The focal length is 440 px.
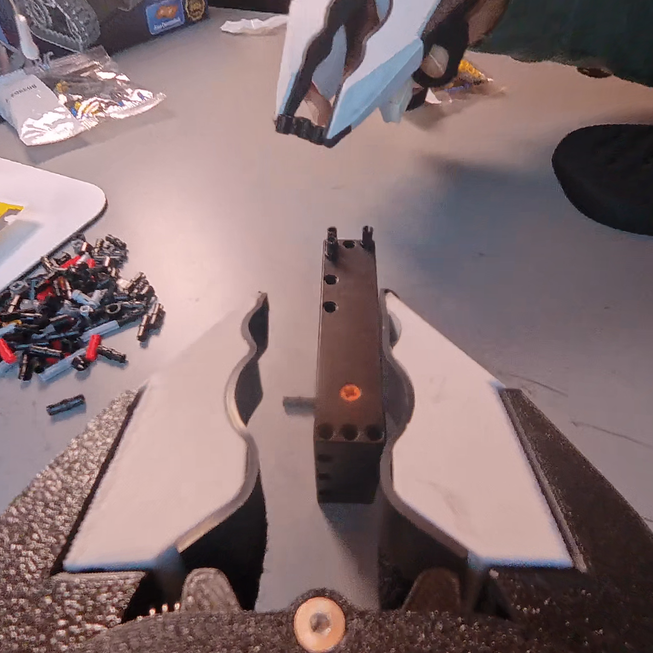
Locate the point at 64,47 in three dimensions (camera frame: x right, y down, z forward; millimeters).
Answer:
(-266, -282, 466)

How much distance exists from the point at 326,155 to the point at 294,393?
23.0cm

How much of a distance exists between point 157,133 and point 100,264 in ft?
0.58

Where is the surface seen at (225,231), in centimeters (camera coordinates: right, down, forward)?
(-6.8, -6.4, 30.5)

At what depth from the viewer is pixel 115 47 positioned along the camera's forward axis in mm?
508

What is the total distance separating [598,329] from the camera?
246mm

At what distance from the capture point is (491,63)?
1.629 ft

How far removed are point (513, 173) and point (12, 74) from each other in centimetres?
45.5

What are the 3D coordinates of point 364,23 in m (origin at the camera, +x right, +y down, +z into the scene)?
(0.023, -0.177, 0.267)

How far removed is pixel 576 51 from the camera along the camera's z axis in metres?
0.32

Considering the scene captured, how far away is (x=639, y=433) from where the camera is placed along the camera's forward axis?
204mm

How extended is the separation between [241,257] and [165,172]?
123mm

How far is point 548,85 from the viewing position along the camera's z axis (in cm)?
46.2

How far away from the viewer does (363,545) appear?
17.2cm

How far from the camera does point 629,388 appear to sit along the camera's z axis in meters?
0.22

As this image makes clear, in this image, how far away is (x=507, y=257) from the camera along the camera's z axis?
287 mm
